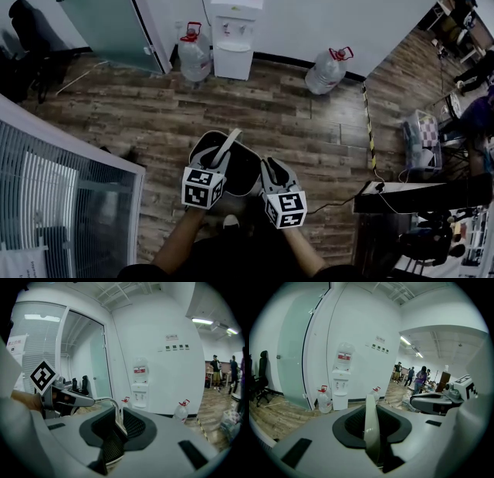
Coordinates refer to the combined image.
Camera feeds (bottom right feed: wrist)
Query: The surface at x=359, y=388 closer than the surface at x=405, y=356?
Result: Yes
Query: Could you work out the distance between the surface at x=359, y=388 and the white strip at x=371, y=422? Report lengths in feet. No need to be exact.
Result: Somewhere around 4 feet.
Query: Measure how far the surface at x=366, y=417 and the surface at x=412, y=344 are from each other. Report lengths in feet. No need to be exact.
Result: About 15 feet apart.
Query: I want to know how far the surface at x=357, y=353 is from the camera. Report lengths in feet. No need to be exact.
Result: It's about 3 feet away.
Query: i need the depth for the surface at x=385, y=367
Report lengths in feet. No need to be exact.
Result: Approximately 5 feet.
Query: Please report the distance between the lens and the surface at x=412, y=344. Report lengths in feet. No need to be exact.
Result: I'd say 10 feet.
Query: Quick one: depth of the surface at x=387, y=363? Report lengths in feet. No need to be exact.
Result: It's 5 feet away.
